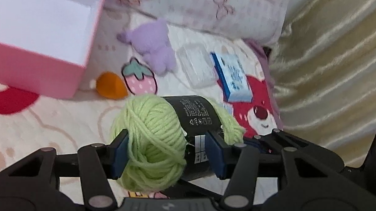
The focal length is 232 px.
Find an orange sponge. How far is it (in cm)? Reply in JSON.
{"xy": [110, 84], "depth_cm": 33.7}
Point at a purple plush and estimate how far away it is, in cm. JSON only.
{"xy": [155, 48], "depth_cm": 41.2}
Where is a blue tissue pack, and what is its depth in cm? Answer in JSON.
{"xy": [232, 76], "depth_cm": 50.3}
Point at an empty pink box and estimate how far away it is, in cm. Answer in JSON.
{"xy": [10, 63], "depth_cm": 23.1}
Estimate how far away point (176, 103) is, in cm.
15.6
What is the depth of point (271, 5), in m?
0.540
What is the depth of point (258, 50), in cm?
59.9
